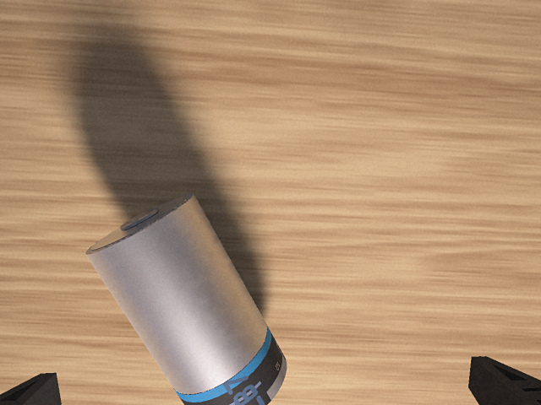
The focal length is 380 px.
The battery is how far from the camera?
A. 0.06m
B. 0.03m
C. 0.16m
D. 0.10m
Answer:
D
how far ahead of the gripper tips is the spot at <70, 67> along its axis
A. 0.03m
B. 0.05m
Answer:
B
Identify whether the battery is left or right of the gripper in the image.
A. right
B. left
Answer:
B
How far must I translate sideways so my jaws align with the spot at <390, 284>?
A. 0.04m to the right
B. 0.04m to the left
Answer:
A
Estimate how far the spot at <70, 67> sits to the left or right of the gripper tips.
A. 0.06m to the right
B. 0.06m to the left
Answer:
B
